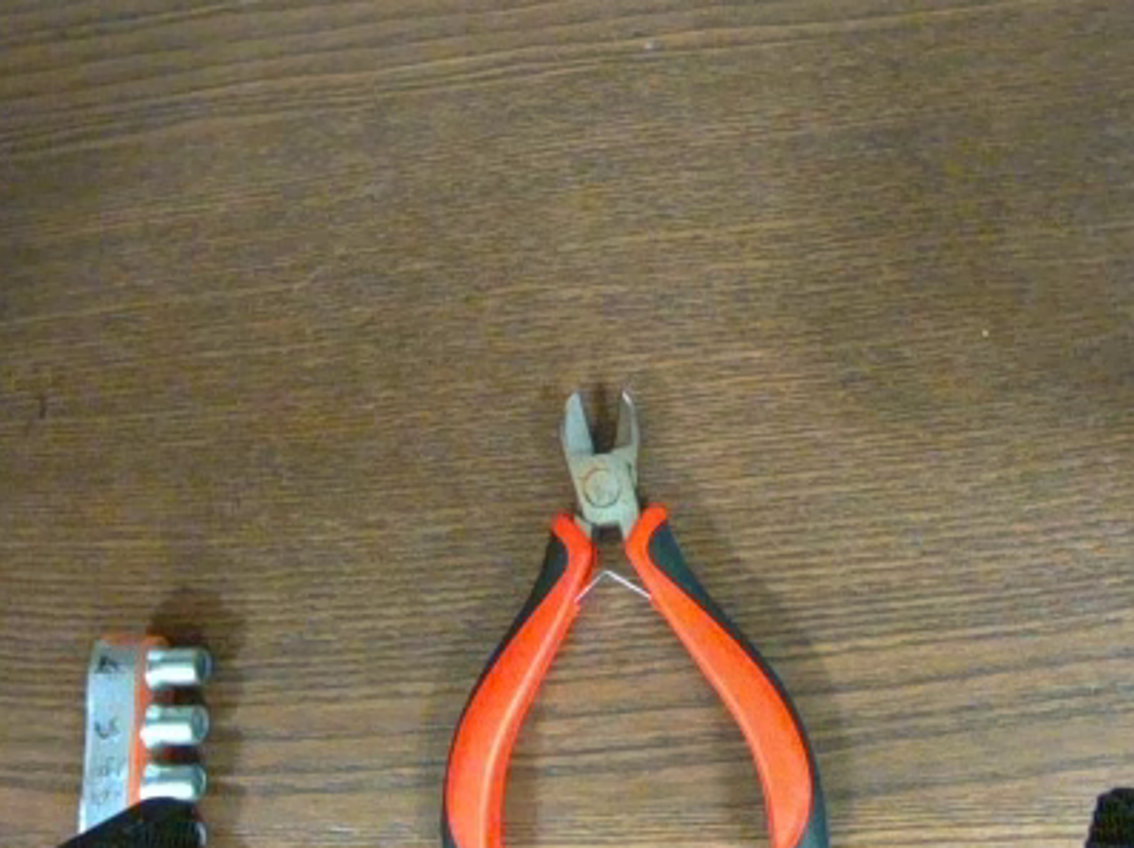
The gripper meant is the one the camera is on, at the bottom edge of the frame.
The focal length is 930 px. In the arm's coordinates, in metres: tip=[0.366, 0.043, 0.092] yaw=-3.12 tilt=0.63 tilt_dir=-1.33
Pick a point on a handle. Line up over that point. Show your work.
Handle: pixel (752, 695)
Where the gripper would land: (722, 756)
Offset right in the picture ≈ 0.007 m
Offset up in the picture ≈ 0.013 m
Picture right, in the arm's axes = (cos(yaw), sin(yaw)) = (cos(-3.12), sin(-3.12)) = (-1.000, -0.022)
Picture up, in the arm's axes = (-sin(yaw), cos(yaw)) = (0.022, -1.000)
Move = offset right × picture right + offset up × picture up = 0.007 × (-1.000, -0.022) + 0.013 × (0.022, -1.000) = (-0.007, -0.013) m
Goal = tip + move = (0.366, 0.043) + (-0.007, -0.013) = (0.359, 0.030) m
Length of the move = √((-0.007)² + (-0.013)²) = 0.015 m
Lined up already (within 0.02 m)? 0.015 < 0.02, so yes
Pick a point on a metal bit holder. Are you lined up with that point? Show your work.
Metal bit holder: pixel (149, 675)
Where the gripper would land: (722, 756)
Offset right in the picture ≈ -0.121 m
Offset up in the picture ≈ 0.015 m
Picture right, in the arm's axes = (cos(yaw), sin(yaw)) = (cos(-3.12), sin(-3.12)) = (-1.000, -0.022)
Picture up, in the arm's axes = (-sin(yaw), cos(yaw)) = (0.022, -1.000)
Move = offset right × picture right + offset up × picture up = -0.121 × (-1.000, -0.022) + 0.015 × (0.022, -1.000) = (0.121, -0.012) m
Goal = tip + move = (0.366, 0.043) + (0.121, -0.012) = (0.487, 0.031) m
Length of the move = √(0.121² + (-0.012)²) = 0.122 m
Lined up (within 0.02 m)? 0.122 ≥ 0.02, so no
